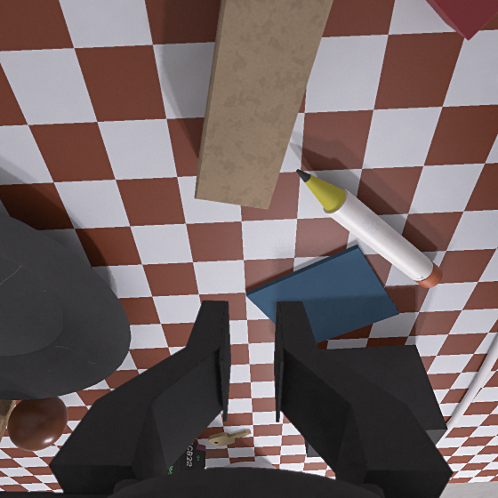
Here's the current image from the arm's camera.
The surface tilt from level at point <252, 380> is 0°.
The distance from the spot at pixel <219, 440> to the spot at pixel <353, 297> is 9.0 inches.
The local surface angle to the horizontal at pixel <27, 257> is 16°.
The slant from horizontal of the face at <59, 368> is 13°.
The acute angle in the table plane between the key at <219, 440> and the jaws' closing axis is 29°.
